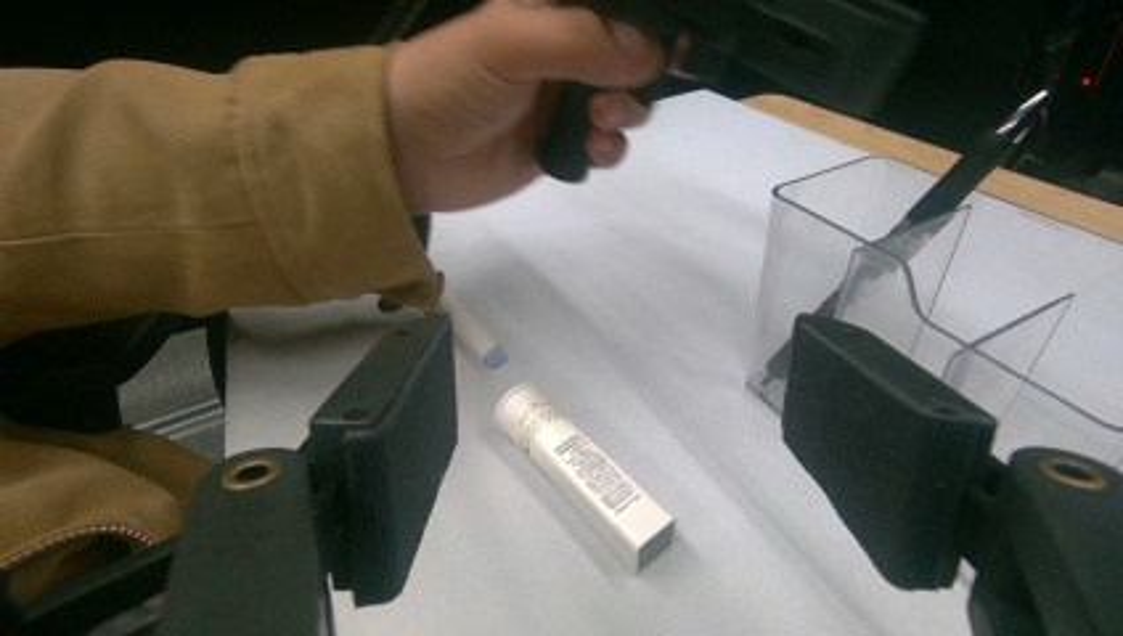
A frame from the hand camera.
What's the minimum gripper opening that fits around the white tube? 2.2 centimeters
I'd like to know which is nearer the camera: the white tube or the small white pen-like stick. the white tube
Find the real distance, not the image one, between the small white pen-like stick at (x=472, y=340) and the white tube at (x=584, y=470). 11.2 centimeters
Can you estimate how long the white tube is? 8.9 centimeters
